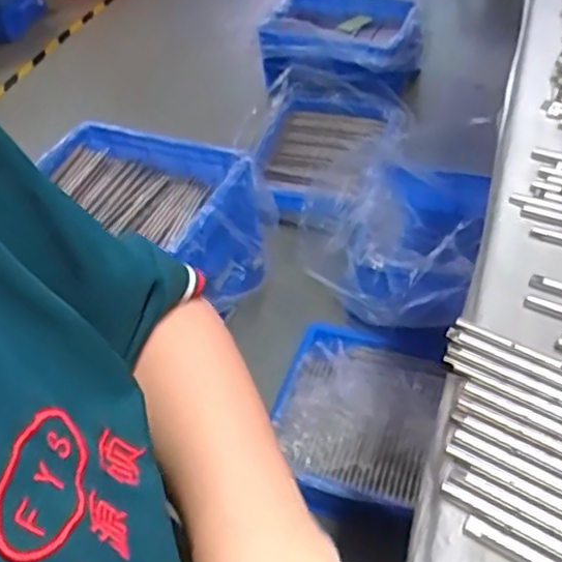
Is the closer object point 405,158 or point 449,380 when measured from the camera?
point 449,380

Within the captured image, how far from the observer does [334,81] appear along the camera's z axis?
1690 millimetres

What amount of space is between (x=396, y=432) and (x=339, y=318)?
30.0cm

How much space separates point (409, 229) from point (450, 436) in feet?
3.289

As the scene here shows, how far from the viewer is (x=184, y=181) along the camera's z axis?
128.4 centimetres

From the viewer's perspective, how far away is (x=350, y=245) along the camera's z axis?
3.925 feet

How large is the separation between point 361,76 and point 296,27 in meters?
0.210

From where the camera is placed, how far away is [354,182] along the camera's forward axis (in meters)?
1.446

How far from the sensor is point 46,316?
237 millimetres

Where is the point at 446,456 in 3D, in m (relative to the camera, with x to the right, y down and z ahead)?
(0.086, 0.091, 0.360)

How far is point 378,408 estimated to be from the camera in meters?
1.068

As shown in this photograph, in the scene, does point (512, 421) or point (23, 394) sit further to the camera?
point (512, 421)

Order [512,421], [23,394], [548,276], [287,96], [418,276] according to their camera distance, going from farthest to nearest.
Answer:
1. [287,96]
2. [418,276]
3. [548,276]
4. [512,421]
5. [23,394]

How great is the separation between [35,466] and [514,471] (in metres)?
0.239

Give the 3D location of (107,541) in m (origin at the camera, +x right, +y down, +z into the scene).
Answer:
(-0.055, 0.083, 0.222)

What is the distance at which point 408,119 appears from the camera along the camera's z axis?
1.564m

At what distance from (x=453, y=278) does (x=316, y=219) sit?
358 mm

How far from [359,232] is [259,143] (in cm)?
56.4

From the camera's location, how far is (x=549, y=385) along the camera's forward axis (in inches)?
14.97

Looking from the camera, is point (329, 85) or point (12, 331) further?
point (329, 85)

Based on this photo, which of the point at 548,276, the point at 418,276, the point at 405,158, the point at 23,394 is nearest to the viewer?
the point at 23,394

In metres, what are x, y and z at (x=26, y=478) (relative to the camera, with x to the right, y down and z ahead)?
(-0.076, 0.059, 0.208)

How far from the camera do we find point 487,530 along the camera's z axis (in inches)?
12.99
